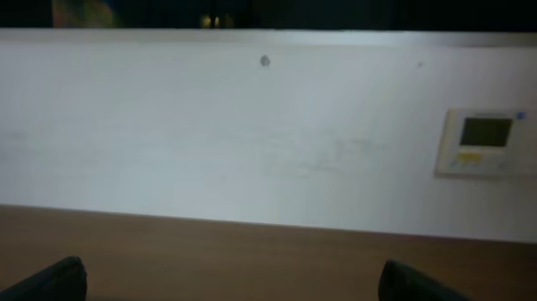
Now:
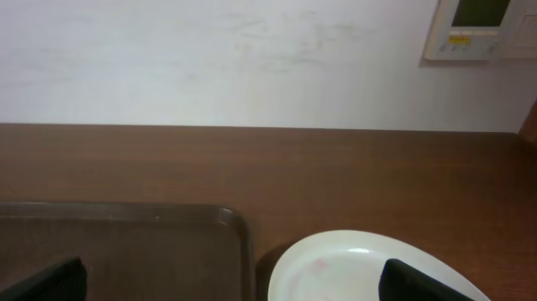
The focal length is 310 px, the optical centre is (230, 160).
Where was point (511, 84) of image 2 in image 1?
[528, 199]
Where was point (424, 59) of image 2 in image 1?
[437, 172]
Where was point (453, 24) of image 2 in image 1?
[461, 143]
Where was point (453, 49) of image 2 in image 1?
[464, 165]
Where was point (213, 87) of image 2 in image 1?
[240, 188]
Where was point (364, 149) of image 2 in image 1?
[384, 256]
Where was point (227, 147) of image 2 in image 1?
[251, 247]
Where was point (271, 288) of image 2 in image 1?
out of view
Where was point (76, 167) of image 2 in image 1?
[112, 260]
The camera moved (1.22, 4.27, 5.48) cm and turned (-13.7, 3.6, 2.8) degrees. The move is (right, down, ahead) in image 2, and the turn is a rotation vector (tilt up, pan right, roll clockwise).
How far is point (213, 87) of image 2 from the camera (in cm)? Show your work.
In image 1: (240, 188)
Lens distortion: small
With the camera's turn undone = (240, 188) rotated by (13.7, -3.6, -2.8) degrees = (220, 113)
Disparity in y = 113 - 87 = 26 px
Pixels from centre = 113 - 160 = -47 px
Depth = (focal length * move down - pixels from centre * move ahead) / disparity = (310 * 4.27 - (-47) * 5.48) / 26 = (1323.7 - (-257.56)) / 26 = 1581.26 / 26 = 60.8 cm
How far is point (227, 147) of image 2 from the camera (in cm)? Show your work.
In image 1: (251, 247)
Lens distortion: small
With the camera's turn undone = (251, 247) rotated by (13.7, -3.6, -2.8) degrees = (233, 170)
Disparity in y = 170 - 147 = 23 px
Pixels from centre = 170 - 160 = 10 px
Depth = (focal length * move down - pixels from centre * move ahead) / disparity = (310 * 4.27 - 10 * 5.48) / 23 = (1323.7 - 54.8) / 23 = 1268.9 / 23 = 55.2 cm
